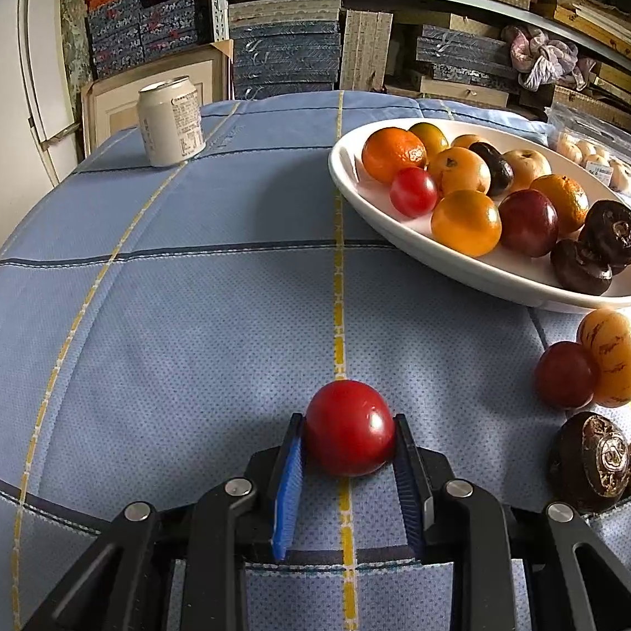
**How far off is the white plate near (503, 274) from the can near (168, 107)? Measure in centimetres.**
31.5 centimetres

**How wide is the red fruit near (349, 424), so I know how far to open the claw? Measure in centimetres.**
3.0 centimetres

**Which is the closer of the two, the red tomato near (414, 189) or the red fruit near (349, 424)?**
the red fruit

**Give me the range from the camera to the can near (168, 107). Measure in centimetres.**
22.9 centimetres

